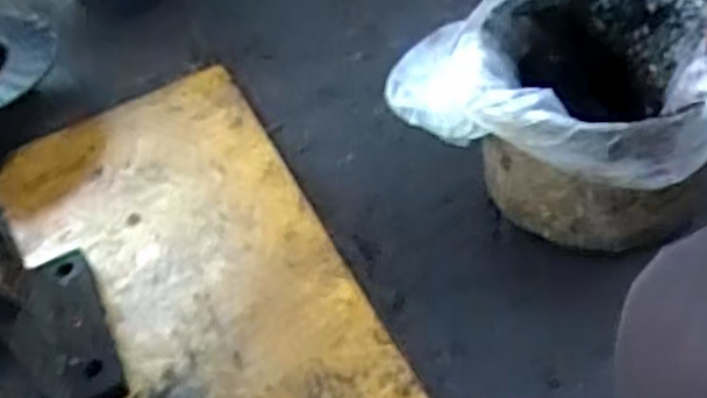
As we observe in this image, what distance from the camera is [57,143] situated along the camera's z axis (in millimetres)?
1214

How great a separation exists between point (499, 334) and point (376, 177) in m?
0.312

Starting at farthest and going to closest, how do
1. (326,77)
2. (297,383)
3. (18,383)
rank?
(326,77), (297,383), (18,383)

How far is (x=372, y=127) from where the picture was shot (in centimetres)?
118.7

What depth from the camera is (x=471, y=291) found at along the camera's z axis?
0.945 m

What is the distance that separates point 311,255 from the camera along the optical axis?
101.5 centimetres

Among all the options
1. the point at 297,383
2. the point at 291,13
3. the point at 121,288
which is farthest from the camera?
the point at 291,13

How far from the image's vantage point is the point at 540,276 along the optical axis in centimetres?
93.6

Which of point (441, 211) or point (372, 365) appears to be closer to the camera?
point (372, 365)

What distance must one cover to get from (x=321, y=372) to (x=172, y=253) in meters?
0.279

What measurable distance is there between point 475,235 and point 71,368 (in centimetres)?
46.0

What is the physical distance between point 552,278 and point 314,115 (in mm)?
472

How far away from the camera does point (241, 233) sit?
3.462 ft

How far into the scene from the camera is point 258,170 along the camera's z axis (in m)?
1.140

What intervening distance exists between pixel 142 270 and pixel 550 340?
0.498 m

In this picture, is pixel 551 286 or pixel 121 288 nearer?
pixel 551 286

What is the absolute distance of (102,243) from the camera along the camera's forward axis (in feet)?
3.614

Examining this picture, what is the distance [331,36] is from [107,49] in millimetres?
357

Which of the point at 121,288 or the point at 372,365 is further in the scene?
the point at 121,288

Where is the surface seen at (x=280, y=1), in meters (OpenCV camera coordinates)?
(-0.133, -0.368, 1.567)

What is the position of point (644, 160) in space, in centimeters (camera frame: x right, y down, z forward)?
(29.9, -4.0, 82.3)

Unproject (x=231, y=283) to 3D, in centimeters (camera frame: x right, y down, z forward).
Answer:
(-13.9, 9.8, 100.4)

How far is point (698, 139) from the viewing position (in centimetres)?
81.7
